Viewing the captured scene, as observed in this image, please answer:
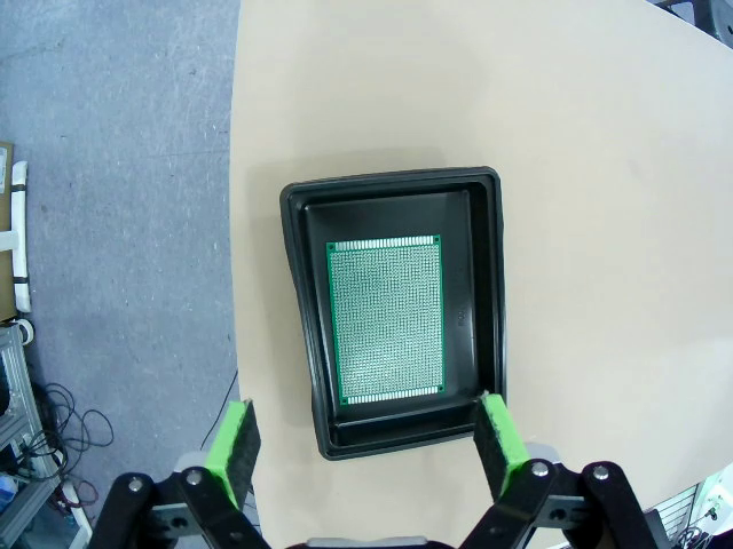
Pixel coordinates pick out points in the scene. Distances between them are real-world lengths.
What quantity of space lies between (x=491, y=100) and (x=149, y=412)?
50.82 inches

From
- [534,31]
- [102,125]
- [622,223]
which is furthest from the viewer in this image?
[102,125]

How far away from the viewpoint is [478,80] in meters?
0.272

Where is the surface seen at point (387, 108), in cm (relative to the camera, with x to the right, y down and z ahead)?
(1.4, -11.8, 26.6)

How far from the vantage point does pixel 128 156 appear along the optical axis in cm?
100.2

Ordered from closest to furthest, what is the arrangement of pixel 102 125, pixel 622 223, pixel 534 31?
1. pixel 534 31
2. pixel 622 223
3. pixel 102 125

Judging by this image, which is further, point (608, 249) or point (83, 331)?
point (83, 331)

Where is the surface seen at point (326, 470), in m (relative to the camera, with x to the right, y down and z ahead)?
(-0.032, 0.152, 0.305)

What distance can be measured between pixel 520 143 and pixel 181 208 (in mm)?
997

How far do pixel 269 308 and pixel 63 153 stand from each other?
1.163 m

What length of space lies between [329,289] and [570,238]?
0.638 feet

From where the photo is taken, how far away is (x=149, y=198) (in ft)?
3.390

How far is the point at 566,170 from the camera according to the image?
0.960 ft

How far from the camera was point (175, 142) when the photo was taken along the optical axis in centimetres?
101.7

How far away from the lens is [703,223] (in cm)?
32.5

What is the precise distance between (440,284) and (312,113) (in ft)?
0.484

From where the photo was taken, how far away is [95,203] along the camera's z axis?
39.73 inches

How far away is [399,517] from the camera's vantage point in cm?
32.4

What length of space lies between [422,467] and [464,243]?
0.186 meters

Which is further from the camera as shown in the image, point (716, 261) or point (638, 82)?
point (716, 261)

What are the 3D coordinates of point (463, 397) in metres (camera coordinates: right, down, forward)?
(0.075, 0.091, 0.306)

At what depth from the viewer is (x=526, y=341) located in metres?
0.311

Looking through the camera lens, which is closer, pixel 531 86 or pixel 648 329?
pixel 531 86
